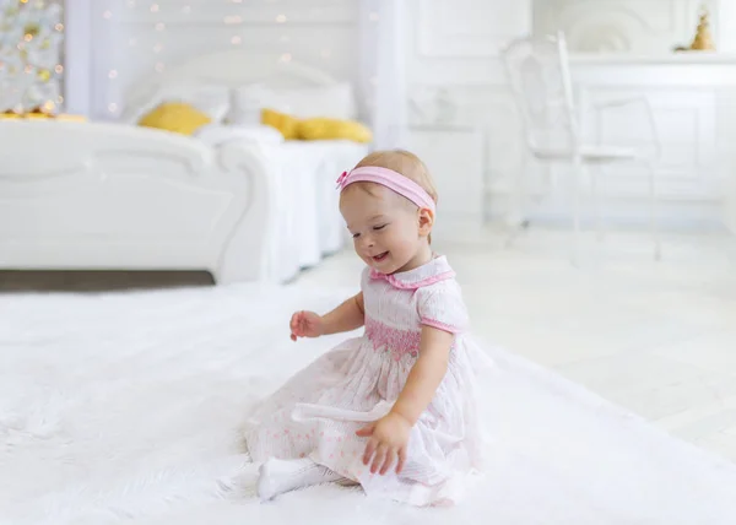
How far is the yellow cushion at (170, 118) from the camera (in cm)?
437.5
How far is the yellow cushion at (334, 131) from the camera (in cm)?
416.8
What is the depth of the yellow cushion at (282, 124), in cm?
434.8
